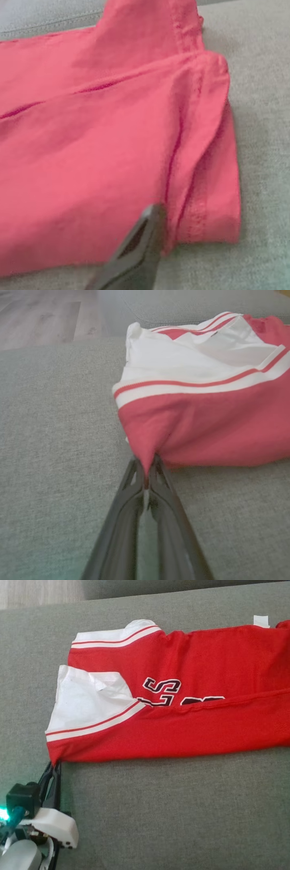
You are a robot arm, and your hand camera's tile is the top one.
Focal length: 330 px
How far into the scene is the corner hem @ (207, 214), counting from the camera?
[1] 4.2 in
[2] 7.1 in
1

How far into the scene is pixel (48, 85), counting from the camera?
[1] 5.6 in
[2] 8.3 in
2

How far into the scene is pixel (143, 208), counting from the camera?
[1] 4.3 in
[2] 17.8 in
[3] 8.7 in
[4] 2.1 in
1

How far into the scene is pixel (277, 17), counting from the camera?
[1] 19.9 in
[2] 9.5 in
2

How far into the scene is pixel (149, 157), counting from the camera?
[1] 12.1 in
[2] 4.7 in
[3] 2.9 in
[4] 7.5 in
2

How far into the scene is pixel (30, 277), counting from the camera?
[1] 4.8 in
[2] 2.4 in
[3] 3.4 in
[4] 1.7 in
1

